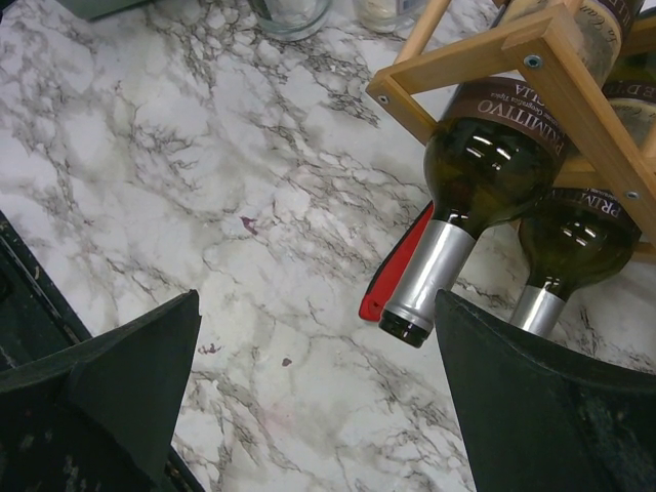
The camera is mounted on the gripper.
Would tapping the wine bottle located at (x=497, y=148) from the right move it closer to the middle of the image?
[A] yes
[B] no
A
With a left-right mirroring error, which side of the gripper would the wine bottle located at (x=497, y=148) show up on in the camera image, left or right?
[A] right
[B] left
B
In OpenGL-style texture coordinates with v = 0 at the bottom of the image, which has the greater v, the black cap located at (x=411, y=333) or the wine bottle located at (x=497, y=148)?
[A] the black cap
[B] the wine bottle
B
